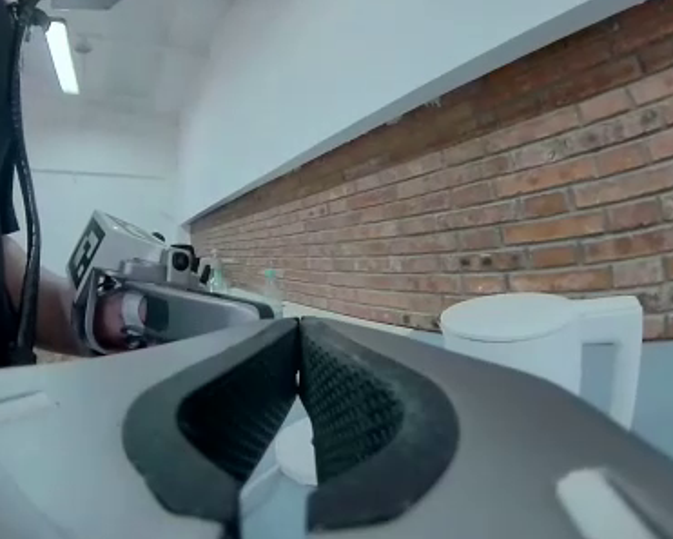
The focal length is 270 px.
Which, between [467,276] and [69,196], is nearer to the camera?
[467,276]

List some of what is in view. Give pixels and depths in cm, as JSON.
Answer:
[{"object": "kettle", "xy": [537, 347], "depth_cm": 21.3}]

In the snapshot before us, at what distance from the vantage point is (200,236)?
2962 mm

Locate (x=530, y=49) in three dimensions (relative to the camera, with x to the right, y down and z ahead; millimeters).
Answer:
(458, -446, 420)

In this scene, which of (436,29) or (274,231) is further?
(274,231)

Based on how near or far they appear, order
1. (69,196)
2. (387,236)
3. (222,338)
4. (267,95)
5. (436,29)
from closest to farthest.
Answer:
(222,338)
(436,29)
(387,236)
(267,95)
(69,196)

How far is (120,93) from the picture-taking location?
2.259 metres

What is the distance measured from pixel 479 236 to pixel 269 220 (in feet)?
3.868

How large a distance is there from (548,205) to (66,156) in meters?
4.238

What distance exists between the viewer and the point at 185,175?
9.047 ft

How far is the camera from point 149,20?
136.2 centimetres

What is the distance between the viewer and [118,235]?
0.606 feet

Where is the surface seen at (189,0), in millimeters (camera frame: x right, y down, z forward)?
(-1155, -2047, 1285)

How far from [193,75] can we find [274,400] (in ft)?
11.202

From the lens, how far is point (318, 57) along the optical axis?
0.831m

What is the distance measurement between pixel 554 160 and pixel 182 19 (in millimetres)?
2741

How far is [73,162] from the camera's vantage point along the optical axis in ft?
7.516

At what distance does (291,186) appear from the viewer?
1.335m
